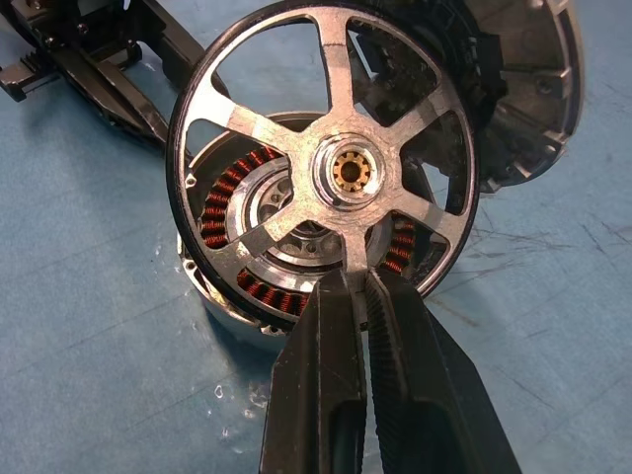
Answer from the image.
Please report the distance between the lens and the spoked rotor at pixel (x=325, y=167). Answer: approx. 92 millimeters
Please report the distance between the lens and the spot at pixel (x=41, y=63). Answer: approx. 187 millimeters
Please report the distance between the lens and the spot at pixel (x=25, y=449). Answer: approx. 135 millimeters
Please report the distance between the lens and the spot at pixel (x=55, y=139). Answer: approx. 201 millimeters
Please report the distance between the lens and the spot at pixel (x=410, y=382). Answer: approx. 61 millimeters
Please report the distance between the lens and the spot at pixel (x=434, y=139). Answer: approx. 107 millimeters
